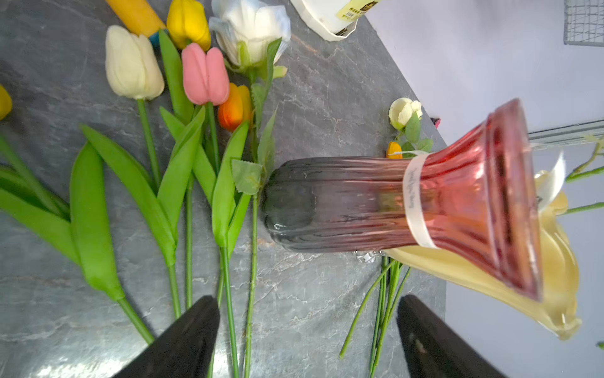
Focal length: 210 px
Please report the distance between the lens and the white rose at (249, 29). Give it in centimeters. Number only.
19.1

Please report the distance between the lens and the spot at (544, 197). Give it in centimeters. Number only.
14.0

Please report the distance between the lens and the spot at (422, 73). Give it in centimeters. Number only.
55.0

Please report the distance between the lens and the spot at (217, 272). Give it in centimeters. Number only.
21.1

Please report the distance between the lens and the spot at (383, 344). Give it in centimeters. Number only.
39.0

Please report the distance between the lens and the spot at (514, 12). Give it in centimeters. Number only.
40.9

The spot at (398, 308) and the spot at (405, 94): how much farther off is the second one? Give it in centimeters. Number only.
44.3

